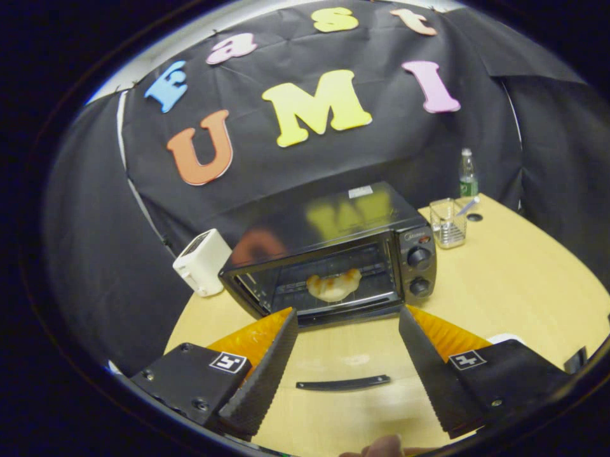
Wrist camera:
Q: From the camera, how far is the point at (x=265, y=287) in cm?
A: 39.2
Q: I'd like the distance from the camera to the point at (x=498, y=305). I need it in cm.
A: 21.5
Q: Estimate the camera's range to the point at (x=318, y=214). I need it in cm.
A: 39.5
Q: Which is closer to the camera if you compare the point at (x=384, y=143) and the point at (x=350, y=301)?
A: point at (x=350, y=301)
Q: distance camera the point at (x=450, y=307)
I need it in cm.
A: 27.7
